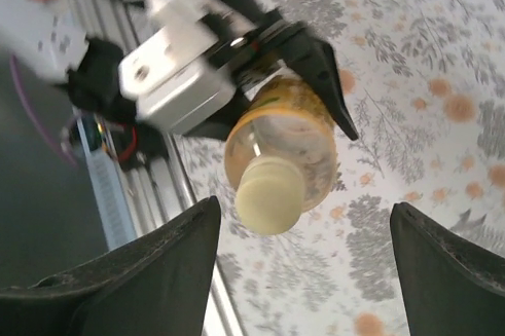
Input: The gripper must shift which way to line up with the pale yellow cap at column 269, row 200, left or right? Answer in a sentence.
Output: I'm going with left.
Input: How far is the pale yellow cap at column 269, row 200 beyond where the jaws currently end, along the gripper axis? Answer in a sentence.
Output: That'd be 1.6 cm.
